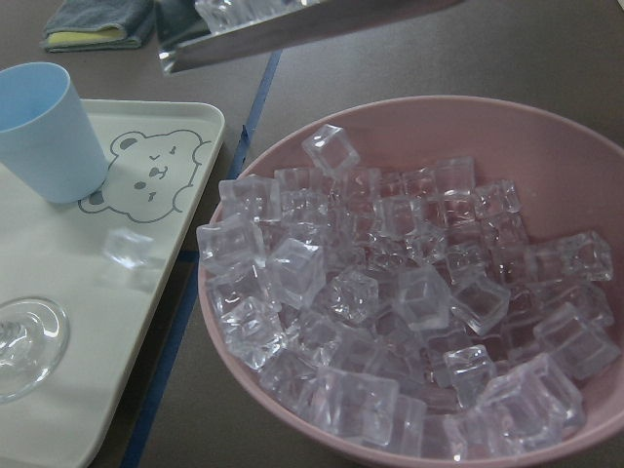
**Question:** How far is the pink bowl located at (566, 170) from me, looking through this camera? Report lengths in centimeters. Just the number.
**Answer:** 24.5

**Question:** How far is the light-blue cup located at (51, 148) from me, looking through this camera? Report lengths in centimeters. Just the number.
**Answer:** 31.5

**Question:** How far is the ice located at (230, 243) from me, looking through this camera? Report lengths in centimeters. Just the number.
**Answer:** 21.0

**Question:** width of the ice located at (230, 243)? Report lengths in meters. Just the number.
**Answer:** 0.029

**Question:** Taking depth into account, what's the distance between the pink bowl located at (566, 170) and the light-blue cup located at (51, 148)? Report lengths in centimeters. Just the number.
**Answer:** 32.8

